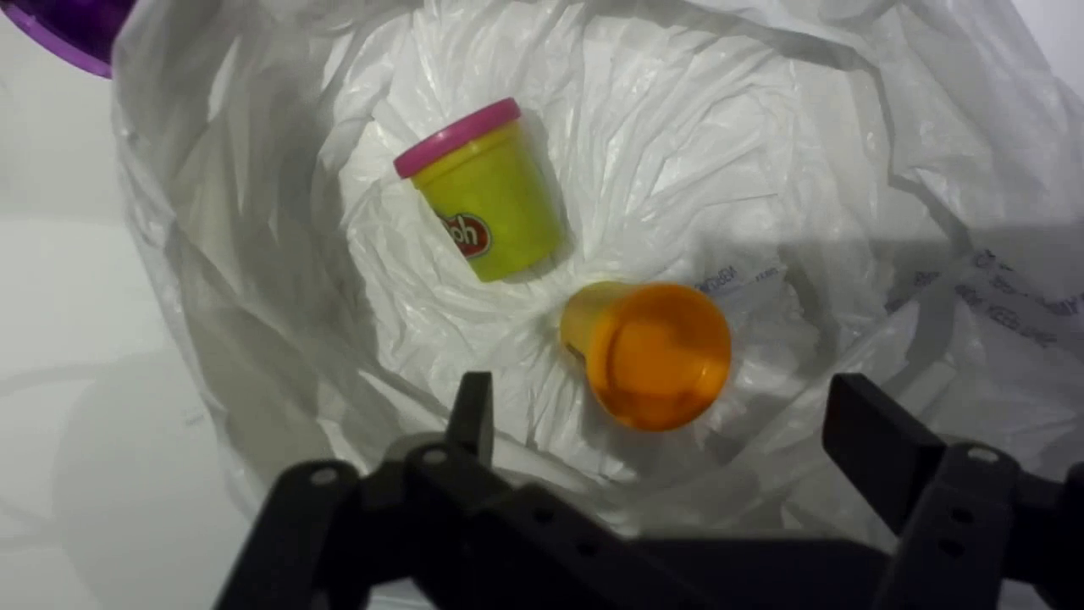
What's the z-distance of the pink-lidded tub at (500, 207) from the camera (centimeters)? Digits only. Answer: 21.6
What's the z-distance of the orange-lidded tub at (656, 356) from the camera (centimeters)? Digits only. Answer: 20.4
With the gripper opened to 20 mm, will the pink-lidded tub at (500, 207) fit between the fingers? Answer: No
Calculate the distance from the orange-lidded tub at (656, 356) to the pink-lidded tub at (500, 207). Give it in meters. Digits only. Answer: 0.074
